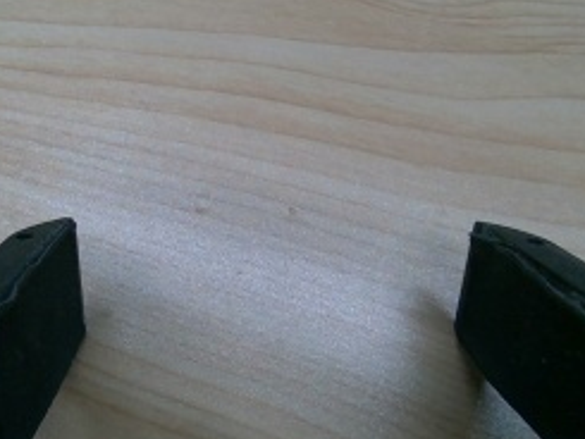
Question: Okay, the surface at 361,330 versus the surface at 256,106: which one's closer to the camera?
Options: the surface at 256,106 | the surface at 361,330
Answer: the surface at 361,330

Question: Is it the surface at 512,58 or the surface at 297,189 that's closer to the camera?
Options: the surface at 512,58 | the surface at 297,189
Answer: the surface at 297,189

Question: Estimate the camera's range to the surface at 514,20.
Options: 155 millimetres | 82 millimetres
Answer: 155 millimetres

